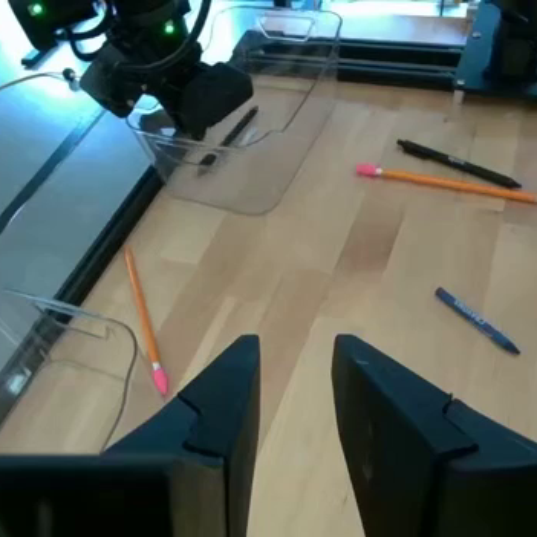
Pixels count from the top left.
**Question:** With 20 inches more along my pointing direction, would I still be short of the orange pencil at column 159, row 375? Return a boolean.
**Answer:** False

**Question:** With 23 inches more along my pointing direction, would I still be short of the dark pen at column 458, row 306? Return a boolean.
**Answer:** False

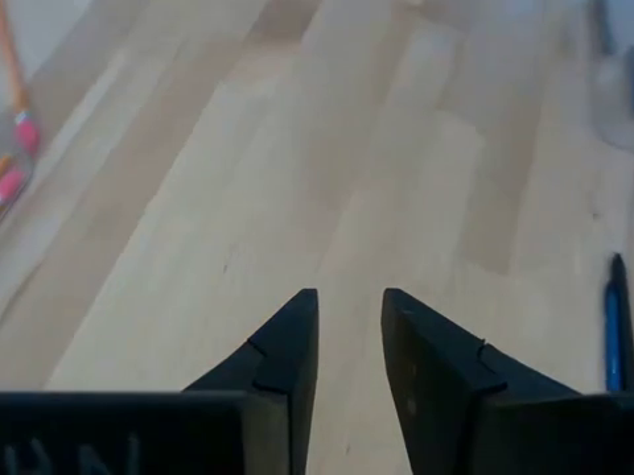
**Question:** With 19 inches more along my pointing direction, would I still be short of the orange pencil at column 8, row 186? Return a boolean.
**Answer:** False

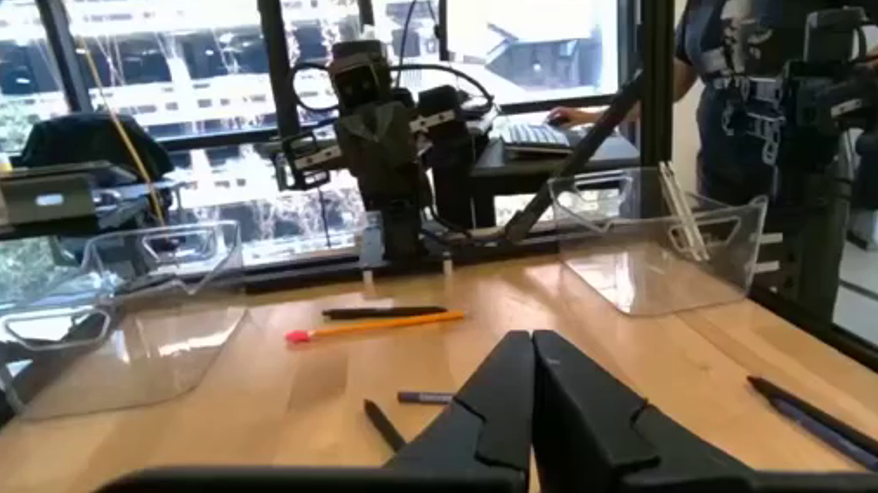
**Question:** With 5.1 inches more along my pointing direction, would I still be short of the black pen at column 842, row 436? Return a boolean.
**Answer:** True

